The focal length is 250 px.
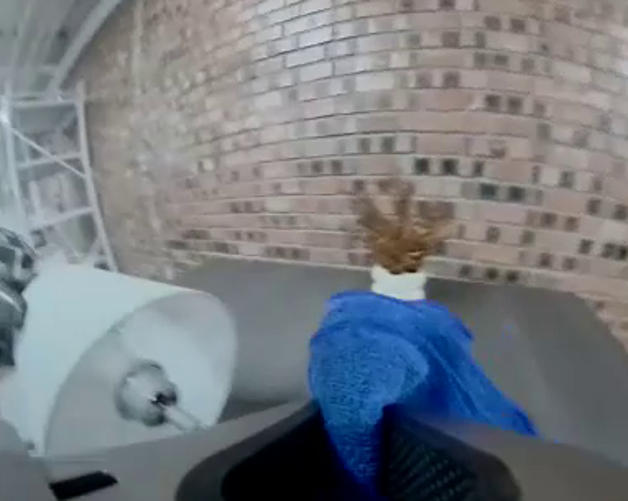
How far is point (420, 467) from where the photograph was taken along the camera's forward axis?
0.06m

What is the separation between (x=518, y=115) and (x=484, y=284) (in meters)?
0.47

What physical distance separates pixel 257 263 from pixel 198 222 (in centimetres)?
54.4

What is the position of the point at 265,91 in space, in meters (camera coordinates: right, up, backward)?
(-0.180, 0.565, -0.815)

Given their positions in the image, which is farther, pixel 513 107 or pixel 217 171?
pixel 217 171

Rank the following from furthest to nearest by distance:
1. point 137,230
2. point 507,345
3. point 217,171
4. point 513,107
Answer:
point 137,230 → point 217,171 → point 513,107 → point 507,345

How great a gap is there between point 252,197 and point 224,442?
3.215 feet

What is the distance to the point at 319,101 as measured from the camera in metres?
0.74

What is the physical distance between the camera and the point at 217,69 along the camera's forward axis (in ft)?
2.88

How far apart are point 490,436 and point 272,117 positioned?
964 mm

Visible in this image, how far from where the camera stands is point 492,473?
3.5 centimetres

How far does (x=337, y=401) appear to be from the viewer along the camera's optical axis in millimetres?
88

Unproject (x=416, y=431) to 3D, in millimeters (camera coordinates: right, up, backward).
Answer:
(35, -62, -67)

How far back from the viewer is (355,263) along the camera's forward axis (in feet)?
2.78

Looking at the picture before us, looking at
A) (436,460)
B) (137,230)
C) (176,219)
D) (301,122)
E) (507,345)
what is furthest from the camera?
(137,230)

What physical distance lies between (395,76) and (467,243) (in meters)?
0.53

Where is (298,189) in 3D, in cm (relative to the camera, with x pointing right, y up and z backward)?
(-5.6, 21.4, -86.9)

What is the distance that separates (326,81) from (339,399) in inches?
33.86

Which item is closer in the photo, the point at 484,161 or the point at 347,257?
the point at 484,161

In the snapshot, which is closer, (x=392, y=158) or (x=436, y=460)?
(x=436, y=460)

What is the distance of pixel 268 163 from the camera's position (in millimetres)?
895

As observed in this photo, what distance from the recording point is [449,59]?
1.749 feet

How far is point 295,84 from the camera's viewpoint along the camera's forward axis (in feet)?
2.50
